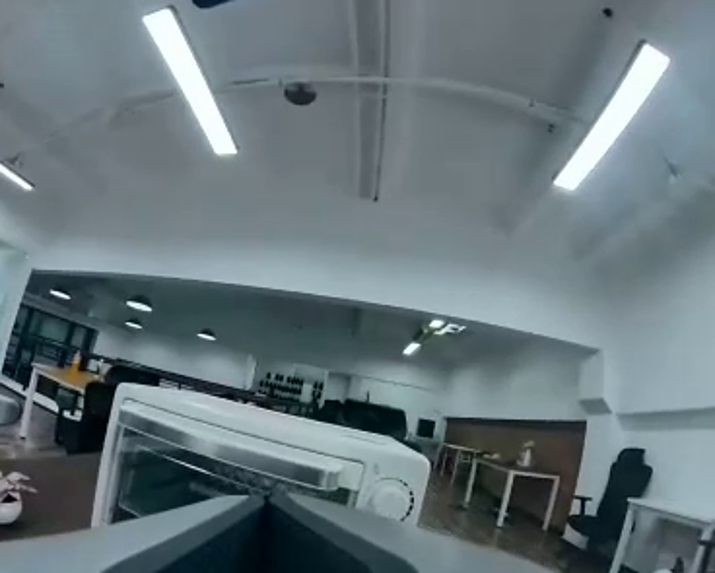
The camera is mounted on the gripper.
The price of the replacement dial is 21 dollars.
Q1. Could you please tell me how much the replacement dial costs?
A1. 21 dollars

Q2. depth from camera for the spot at (x=125, y=373)
Tell me briefly.
A2. Its depth is about 1.22 m.

Q3. Tell me if the spot at (x=484, y=368) is beyond 9.2 m from the camera. Return a boolean.
A3. false

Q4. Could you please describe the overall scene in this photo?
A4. The photo shows a spacious indoor room with a pale ceiling and long, bright light fixtures. A small countertop appliance with a glass door and a dial is in front of the camera, with part of the gripper visible at the bottom edge. Tables and a dark office chair can be seen in the background.

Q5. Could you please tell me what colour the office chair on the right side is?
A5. The office chair on the right is black.

Q6. Depth check: is the spot at (x=389, y=340) in front of the spot at (x=90, y=513) from the camera's point of view? Return a boolean.
A6. false

Q7. The oven near (x=247, y=451) — depth? Tell me briefly.
A7. The camera is 0.26 m from the oven near (x=247, y=451).

